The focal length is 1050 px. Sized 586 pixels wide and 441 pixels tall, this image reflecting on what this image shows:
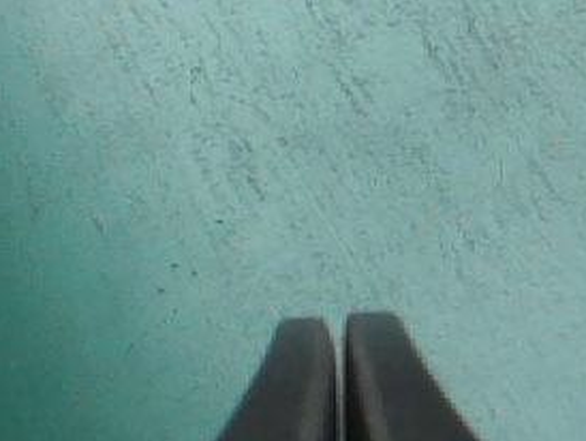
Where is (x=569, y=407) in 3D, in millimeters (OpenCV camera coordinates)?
(118, 79, 457)

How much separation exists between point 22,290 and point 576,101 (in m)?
0.287

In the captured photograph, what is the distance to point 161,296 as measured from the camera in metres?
0.502

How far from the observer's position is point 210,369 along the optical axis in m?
0.482

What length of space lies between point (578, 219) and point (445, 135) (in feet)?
0.254

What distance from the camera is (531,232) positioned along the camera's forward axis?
1.629 feet

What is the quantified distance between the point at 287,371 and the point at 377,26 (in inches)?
18.79

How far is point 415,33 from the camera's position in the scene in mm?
559

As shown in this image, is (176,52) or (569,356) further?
(176,52)

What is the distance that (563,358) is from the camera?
46.7 centimetres

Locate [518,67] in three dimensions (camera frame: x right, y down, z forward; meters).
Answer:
(0.117, -0.080, 0.542)

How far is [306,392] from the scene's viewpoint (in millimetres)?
99

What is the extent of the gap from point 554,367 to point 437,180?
0.106m

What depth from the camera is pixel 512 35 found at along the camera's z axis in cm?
55.2

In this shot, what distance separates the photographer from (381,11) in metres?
0.569

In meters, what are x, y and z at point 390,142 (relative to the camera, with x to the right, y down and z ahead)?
(0.049, -0.039, 0.528)

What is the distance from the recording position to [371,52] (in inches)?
21.89

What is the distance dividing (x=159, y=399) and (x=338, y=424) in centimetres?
38.7

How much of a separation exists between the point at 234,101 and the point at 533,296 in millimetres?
183
